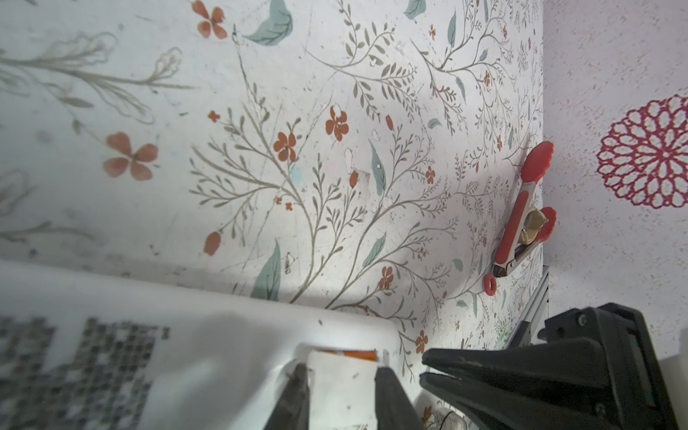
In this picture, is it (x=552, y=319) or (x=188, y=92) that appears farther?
(x=552, y=319)

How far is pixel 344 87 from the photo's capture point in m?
0.156

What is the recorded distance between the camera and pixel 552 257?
608 millimetres

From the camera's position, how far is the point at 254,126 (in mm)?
119

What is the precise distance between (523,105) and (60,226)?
1.684 feet

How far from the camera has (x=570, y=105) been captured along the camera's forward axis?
0.542 meters

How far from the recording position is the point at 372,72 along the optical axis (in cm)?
17.3

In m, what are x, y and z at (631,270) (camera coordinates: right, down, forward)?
(0.535, 0.097, 0.528)

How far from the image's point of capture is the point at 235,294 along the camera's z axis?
0.115m

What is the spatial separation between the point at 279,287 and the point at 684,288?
716 millimetres

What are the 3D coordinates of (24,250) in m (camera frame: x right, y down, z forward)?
(-0.082, 0.009, 0.074)

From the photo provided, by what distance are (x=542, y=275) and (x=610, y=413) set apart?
0.545 metres

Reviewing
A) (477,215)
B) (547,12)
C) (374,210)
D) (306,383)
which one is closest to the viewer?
(306,383)

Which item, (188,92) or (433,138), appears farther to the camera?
(433,138)

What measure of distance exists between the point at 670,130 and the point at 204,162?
693 millimetres

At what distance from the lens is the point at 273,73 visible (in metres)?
0.125

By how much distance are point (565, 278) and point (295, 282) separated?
68.3 cm

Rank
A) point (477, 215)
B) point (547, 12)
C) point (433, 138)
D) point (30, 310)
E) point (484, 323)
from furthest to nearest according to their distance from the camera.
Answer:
point (547, 12) → point (484, 323) → point (477, 215) → point (433, 138) → point (30, 310)

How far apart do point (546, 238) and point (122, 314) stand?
1.661 feet

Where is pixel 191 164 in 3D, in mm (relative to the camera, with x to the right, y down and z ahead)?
(-54, -17, 102)

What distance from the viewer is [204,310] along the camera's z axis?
89 mm

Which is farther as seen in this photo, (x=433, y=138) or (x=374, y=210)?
(x=433, y=138)

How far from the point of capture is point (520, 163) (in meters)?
0.427
